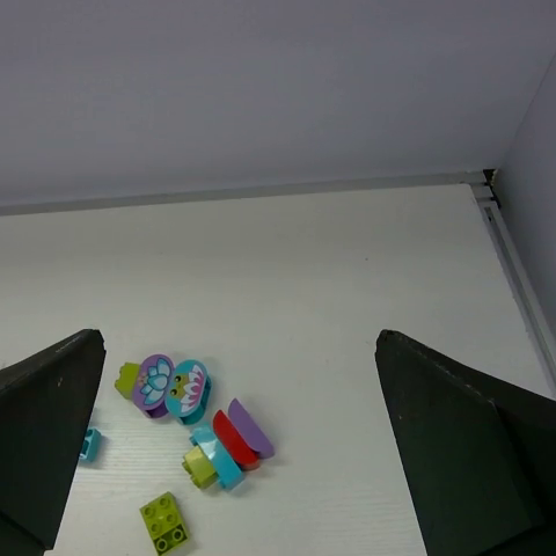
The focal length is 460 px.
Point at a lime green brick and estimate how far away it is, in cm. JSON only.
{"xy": [165, 524], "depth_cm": 41.9}
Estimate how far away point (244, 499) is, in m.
0.441
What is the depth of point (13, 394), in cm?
9.4
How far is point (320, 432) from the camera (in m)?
0.470
